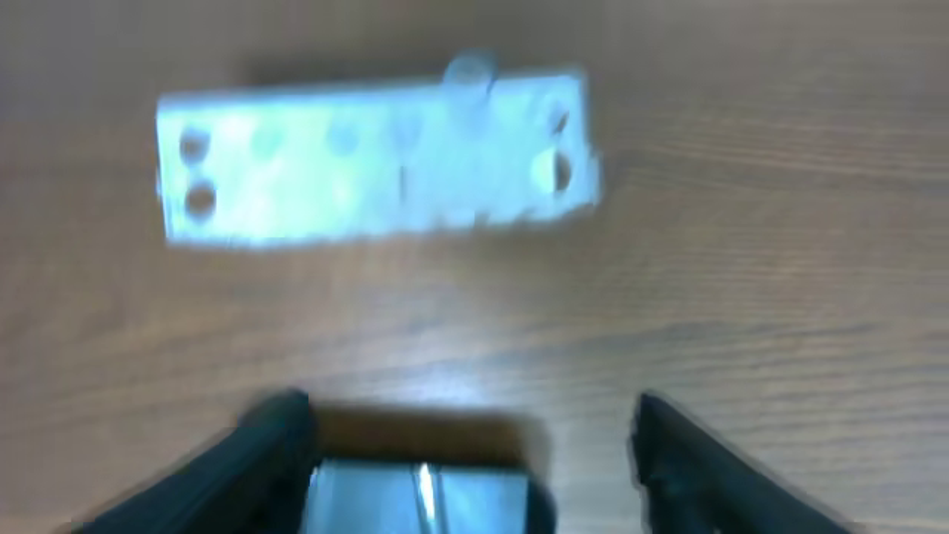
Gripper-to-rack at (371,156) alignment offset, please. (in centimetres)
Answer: 4.5 centimeters to the left, then 2.0 centimeters up
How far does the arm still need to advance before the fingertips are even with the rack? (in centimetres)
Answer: approximately 13.0 centimeters
